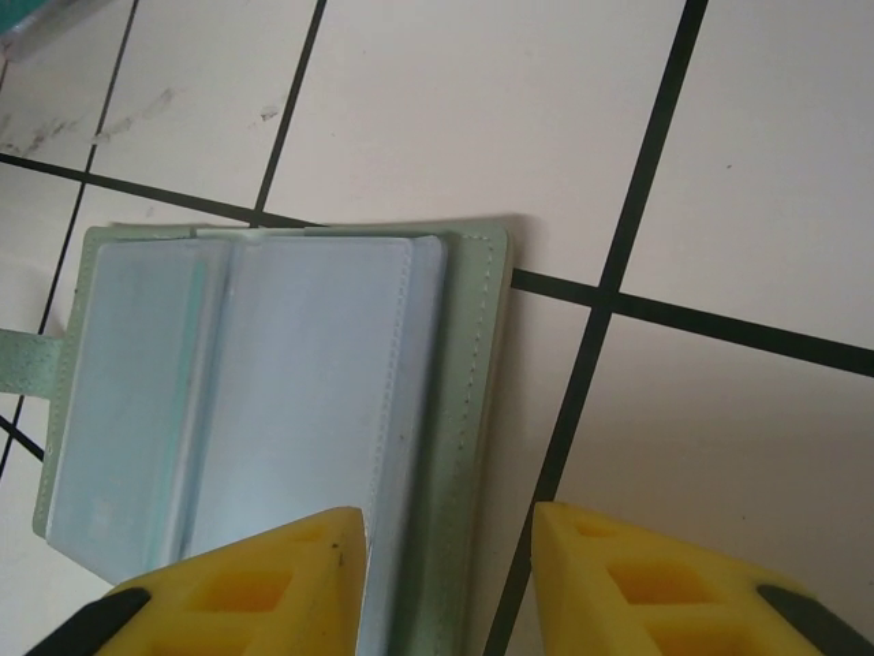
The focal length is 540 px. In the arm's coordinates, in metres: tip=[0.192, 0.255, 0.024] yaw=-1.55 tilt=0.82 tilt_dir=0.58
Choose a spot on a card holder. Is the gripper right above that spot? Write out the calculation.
Card holder: at (275, 384)
Going straight down, the gripper lands at: (478, 524)
Offset right in the image ≈ -0.048 m
Offset up in the image ≈ 0.029 m
Image right, in the arm's axes = (cos(yaw), sin(yaw)) = (cos(-1.55), sin(-1.55)) = (0.021, -1.000)
Image up, in the arm's axes = (-sin(yaw), cos(yaw)) = (1.000, 0.021)
Move = offset right · image right + offset up · image up = -0.048 · (0.021, -1.000) + 0.029 · (1.000, 0.021) = (0.028, 0.049) m
New position = tip + move = (0.192, 0.255) + (0.028, 0.049) = (0.220, 0.304) m
Length of the move = √(0.028² + 0.049²) = 0.056 m
Lined up (within 0.02 m)? 0.056 ≥ 0.02, so no
